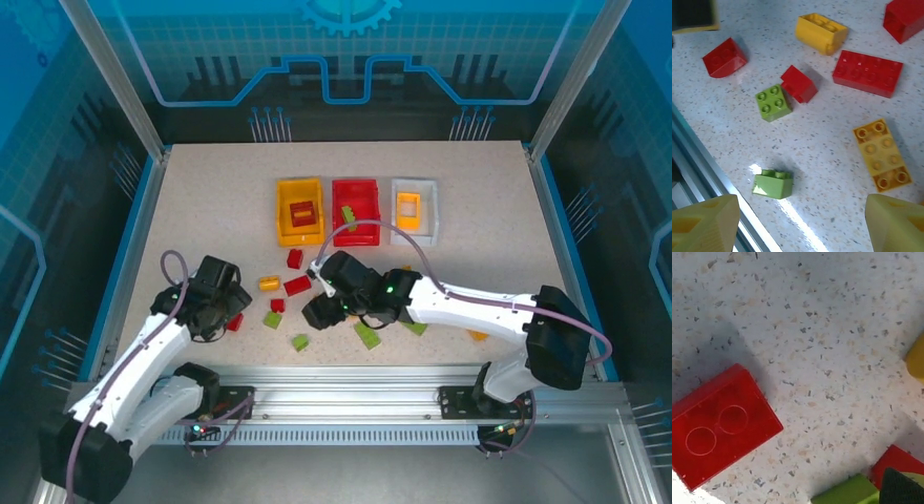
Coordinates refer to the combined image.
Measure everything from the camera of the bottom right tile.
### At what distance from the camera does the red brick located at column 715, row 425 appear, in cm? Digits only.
13.3

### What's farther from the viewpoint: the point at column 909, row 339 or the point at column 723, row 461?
point at column 909, row 339

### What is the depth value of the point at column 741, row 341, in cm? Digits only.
15.2

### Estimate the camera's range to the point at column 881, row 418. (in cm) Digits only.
18.7

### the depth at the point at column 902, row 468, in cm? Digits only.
17.9

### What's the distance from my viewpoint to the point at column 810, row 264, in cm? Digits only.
15.7

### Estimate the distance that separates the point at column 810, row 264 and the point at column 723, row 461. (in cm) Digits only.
9.8

